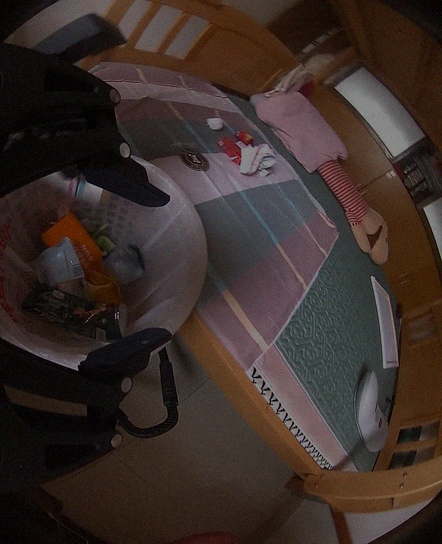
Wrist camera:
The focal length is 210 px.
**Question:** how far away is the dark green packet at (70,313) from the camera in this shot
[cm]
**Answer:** The image puts the dark green packet at (70,313) at a depth of 20.1 centimetres.

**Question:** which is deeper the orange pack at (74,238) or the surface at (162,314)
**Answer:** Given the orange pack at (74,238) and the surface at (162,314), the farther one from the lens is the orange pack at (74,238).

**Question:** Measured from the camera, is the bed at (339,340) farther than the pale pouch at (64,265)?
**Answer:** Yes

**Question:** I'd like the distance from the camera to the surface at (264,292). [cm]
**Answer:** The image puts the surface at (264,292) at a depth of 40.1 centimetres.

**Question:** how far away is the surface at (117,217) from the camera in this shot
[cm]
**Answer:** The z-distance from the camera to the surface at (117,217) is 30.9 centimetres.

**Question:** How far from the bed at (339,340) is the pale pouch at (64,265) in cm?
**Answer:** Measured point to point, the pale pouch at (64,265) and the bed at (339,340) are 66.4 centimetres apart.

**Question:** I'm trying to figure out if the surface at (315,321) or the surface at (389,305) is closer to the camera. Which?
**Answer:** Looking at the surface at (315,321) and the surface at (389,305), the camera sits closer to the surface at (315,321).

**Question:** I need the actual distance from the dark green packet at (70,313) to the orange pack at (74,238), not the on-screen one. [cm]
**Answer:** Straight-line distance, the dark green packet at (70,313) to the orange pack at (74,238): 12.0 centimetres.

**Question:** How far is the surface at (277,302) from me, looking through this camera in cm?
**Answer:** From the look of it, the surface at (277,302) is 41.2 centimetres from the camera.

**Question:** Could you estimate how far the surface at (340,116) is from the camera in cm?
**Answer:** The scene depth at the surface at (340,116) is 106.4 centimetres.

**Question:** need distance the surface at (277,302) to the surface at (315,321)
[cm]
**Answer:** The actual distance between the surface at (277,302) and the surface at (315,321) is close to 15.1 centimetres.

